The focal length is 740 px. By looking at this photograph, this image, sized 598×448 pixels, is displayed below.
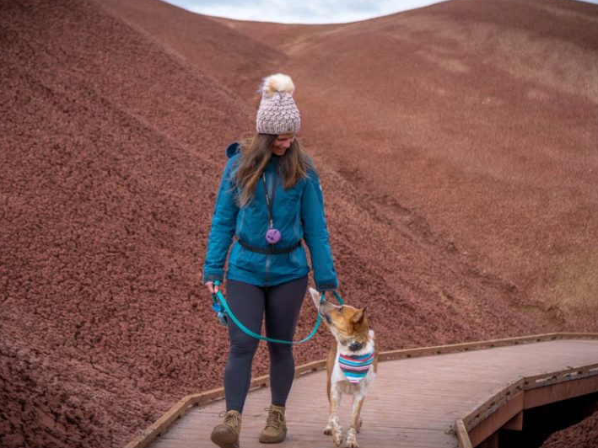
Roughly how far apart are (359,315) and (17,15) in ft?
52.5

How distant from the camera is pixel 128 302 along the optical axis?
9.62 m

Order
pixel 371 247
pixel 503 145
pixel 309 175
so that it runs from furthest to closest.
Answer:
1. pixel 503 145
2. pixel 371 247
3. pixel 309 175

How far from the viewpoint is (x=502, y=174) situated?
23431mm

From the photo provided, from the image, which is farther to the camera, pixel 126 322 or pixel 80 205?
pixel 80 205

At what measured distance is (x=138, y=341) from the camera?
8953 millimetres

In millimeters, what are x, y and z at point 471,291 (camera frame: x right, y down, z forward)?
(3984, 1571, 17240)

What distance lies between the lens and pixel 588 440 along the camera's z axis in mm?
6374

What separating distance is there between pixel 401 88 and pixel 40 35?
584 inches

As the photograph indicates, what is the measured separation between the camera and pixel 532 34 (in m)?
32.5

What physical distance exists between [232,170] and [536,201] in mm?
18904

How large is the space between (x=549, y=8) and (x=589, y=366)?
93.8 feet

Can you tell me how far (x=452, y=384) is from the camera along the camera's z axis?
9.05 meters

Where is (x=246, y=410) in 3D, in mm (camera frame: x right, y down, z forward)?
(-486, 1736, 6914)

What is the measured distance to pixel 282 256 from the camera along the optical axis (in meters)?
5.01

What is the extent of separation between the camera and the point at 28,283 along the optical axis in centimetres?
932

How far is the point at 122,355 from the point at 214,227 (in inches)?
156

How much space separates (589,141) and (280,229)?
2289cm

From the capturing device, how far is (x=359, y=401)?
5.59m

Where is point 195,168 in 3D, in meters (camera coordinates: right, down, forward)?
(-2.07, -1.12, 14.80)

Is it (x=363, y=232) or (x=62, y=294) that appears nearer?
(x=62, y=294)

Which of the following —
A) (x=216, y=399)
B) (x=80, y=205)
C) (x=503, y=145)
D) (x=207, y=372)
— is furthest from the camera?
(x=503, y=145)

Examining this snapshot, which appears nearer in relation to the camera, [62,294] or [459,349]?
[62,294]
